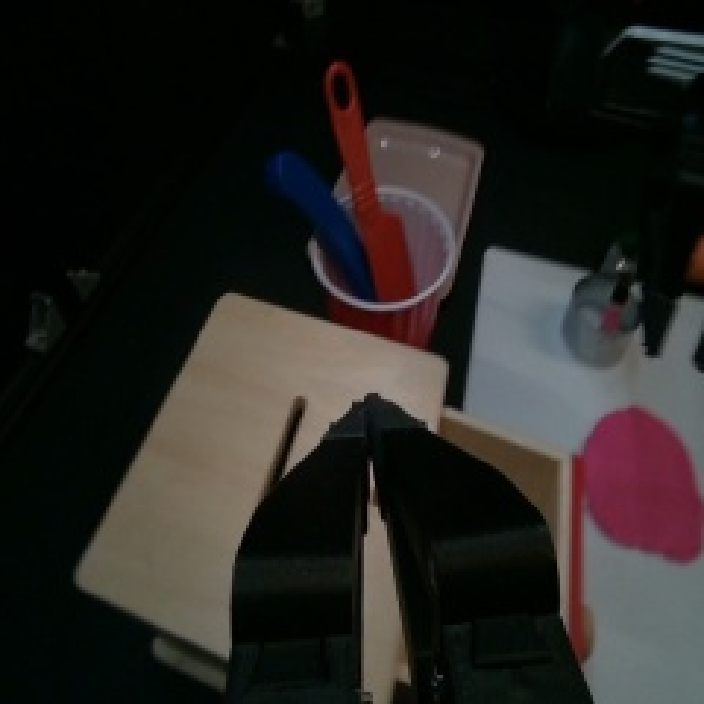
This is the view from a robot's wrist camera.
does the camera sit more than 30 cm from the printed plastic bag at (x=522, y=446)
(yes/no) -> I'd need a view that shows the printed plastic bag, and this one doesn't.
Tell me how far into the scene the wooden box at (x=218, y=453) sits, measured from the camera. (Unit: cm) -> 24.1 cm
